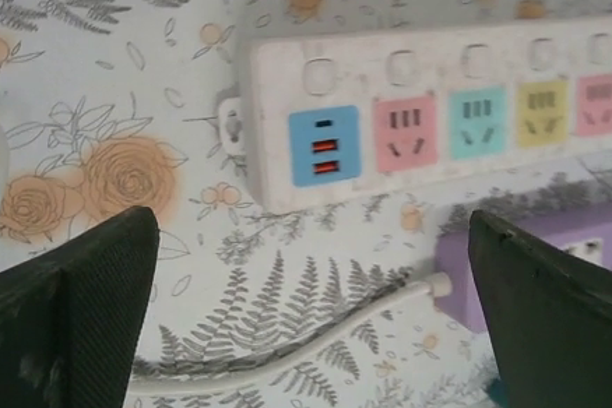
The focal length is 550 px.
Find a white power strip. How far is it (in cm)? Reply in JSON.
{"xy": [354, 115], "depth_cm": 25.2}
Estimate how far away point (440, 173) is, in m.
0.275
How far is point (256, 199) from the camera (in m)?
0.257
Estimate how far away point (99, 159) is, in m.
0.243
